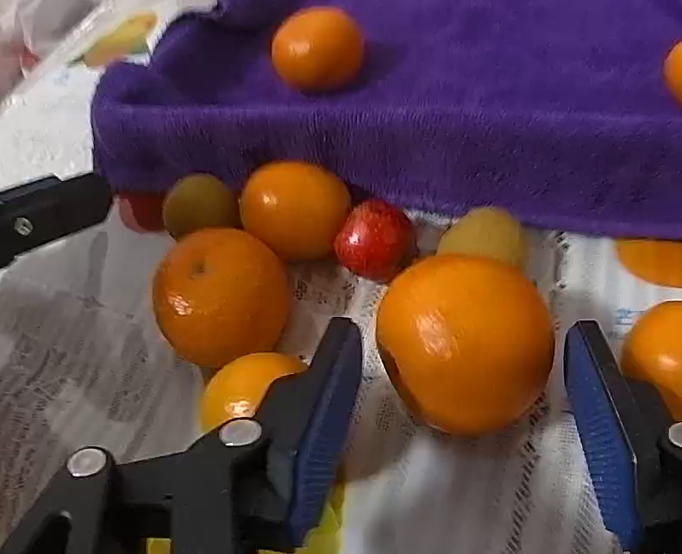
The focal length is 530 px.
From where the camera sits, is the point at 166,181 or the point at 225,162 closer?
the point at 225,162

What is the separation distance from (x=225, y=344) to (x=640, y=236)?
0.410 ft

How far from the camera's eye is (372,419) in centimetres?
13.9

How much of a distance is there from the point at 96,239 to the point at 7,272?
6.0cm

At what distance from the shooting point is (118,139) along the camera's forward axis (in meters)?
0.20

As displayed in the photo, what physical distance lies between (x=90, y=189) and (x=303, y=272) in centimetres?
8.1

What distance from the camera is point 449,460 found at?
12.6 centimetres

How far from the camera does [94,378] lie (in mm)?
172

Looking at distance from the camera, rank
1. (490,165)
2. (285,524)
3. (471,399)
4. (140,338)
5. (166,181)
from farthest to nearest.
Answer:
(166,181) → (140,338) → (490,165) → (471,399) → (285,524)

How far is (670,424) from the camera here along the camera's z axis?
72 millimetres

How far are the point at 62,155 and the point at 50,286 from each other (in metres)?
0.10

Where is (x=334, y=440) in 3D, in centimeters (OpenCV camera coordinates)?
(-0.2, 2.9, 9.1)

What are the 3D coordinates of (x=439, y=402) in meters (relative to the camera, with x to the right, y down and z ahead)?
(0.019, 0.026, 0.106)

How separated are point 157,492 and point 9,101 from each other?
408 millimetres

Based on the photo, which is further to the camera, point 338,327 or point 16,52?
point 16,52

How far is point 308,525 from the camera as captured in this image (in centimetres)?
7.3

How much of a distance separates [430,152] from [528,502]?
100mm

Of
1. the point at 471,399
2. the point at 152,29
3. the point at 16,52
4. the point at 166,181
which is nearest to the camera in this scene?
the point at 471,399

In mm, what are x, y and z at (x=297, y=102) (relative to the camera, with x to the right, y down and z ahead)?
(-21, -74, 223)

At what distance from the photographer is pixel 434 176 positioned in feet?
0.51

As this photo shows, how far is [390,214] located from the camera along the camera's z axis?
15.4cm

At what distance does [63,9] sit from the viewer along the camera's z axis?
0.49 metres

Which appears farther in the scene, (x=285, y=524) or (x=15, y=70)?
(x=15, y=70)
